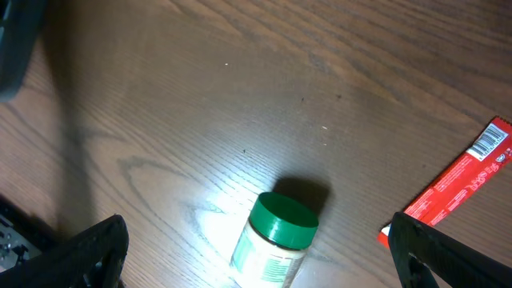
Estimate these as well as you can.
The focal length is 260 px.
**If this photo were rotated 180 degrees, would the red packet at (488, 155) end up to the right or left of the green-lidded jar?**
left

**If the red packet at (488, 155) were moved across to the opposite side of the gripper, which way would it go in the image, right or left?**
left

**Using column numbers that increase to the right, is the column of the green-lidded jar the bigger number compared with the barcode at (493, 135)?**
no

